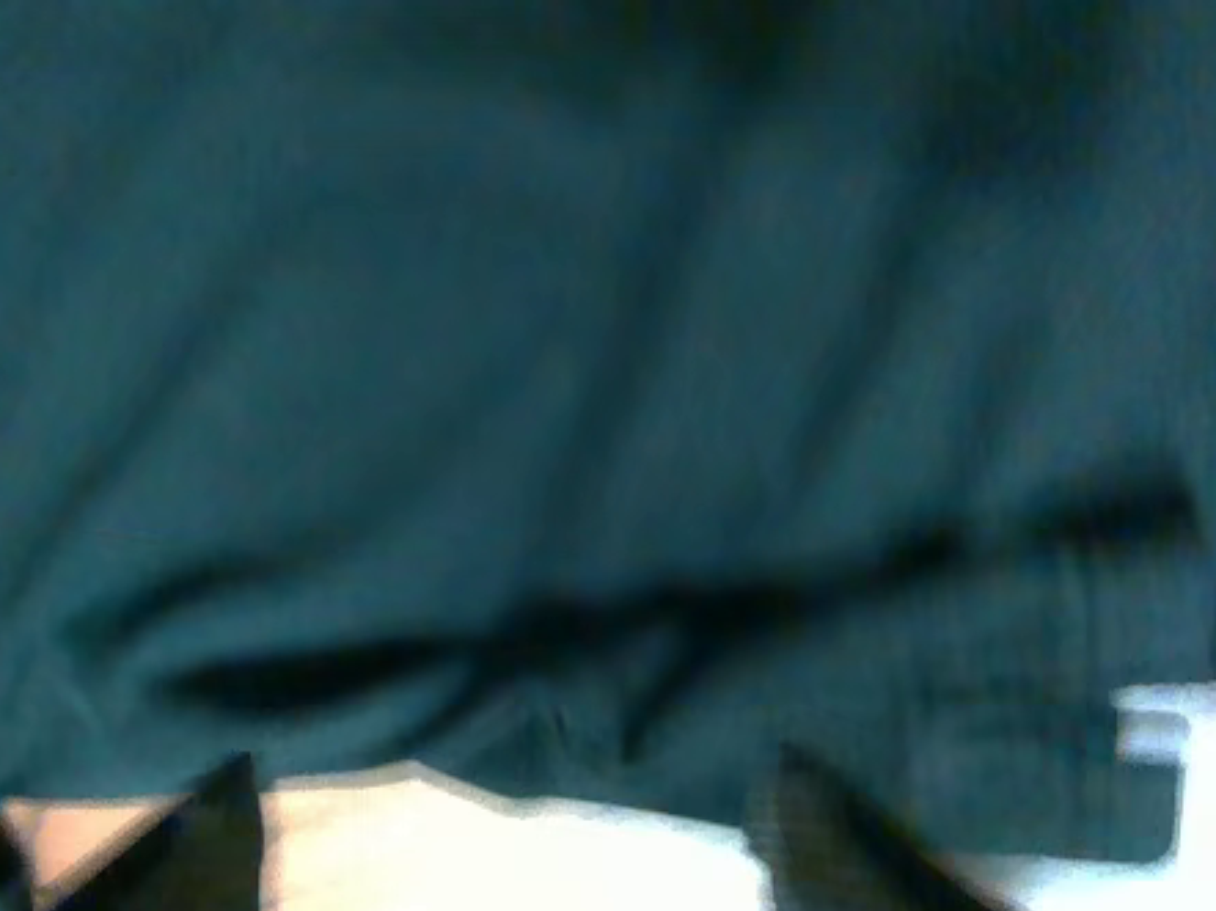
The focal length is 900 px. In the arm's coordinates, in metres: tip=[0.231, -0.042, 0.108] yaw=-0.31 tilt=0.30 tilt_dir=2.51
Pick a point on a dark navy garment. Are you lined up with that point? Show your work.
Dark navy garment: pixel (579, 397)
Going straight down, the gripper lands at: (657, 481)
Gap right in the picture: about -0.018 m
Gap up in the picture: about 0.018 m
Picture right, in the arm's axes = (cos(yaw), sin(yaw)) = (cos(-0.31), sin(-0.31)) = (0.952, -0.305)
Picture up, in the arm's axes = (-sin(yaw), cos(yaw)) = (0.305, 0.952)
Move = gap right * picture right + gap up * picture up = -0.018 * (0.952, -0.305) + 0.018 * (0.305, 0.952) = (-0.012, 0.023) m
New position = tip + move = (0.231, -0.042) + (-0.012, 0.023) = (0.219, -0.019) m
Distance to move = sqrt((-0.012)^2 + 0.023^2) = 0.026 m
Lined up (within 0.02 m)? 0.026 >= 0.02, so no
